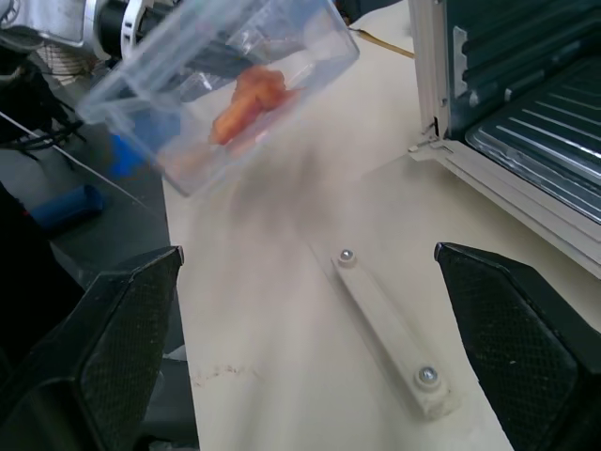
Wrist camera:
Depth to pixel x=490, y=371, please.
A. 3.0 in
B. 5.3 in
A
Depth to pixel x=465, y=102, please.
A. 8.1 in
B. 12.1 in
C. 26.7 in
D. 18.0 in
B
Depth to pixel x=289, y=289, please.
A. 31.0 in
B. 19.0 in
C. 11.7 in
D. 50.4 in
C
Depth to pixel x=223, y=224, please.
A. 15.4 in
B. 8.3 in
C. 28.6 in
A
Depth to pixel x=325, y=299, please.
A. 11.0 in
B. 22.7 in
A
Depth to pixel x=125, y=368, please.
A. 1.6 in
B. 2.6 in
B
